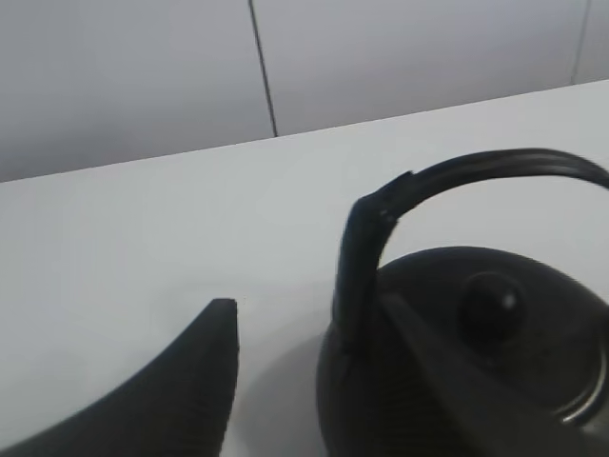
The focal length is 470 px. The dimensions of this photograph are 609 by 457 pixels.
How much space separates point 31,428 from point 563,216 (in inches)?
13.46

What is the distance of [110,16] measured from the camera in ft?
1.536

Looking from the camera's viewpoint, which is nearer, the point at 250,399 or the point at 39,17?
the point at 250,399

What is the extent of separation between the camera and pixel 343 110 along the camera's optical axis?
57.5 centimetres

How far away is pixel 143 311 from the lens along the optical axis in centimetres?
30.7

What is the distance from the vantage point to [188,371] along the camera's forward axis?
8.2 centimetres

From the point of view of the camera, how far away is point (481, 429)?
64mm

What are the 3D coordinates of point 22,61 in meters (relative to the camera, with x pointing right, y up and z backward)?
(-0.282, 0.147, -0.478)

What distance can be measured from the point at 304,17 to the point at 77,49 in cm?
23.6

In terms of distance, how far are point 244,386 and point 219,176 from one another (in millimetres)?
220

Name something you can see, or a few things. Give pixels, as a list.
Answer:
- handle (458, 175)
- teapot (476, 362)

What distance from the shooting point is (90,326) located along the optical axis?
302mm

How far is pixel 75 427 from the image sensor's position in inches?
2.56

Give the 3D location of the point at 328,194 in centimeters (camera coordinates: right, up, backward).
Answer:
(2.1, 1.1, -38.2)

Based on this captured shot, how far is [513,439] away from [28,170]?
1.977 feet

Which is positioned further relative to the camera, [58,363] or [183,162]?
[183,162]

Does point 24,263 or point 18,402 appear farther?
point 24,263

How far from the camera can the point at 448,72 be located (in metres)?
0.566
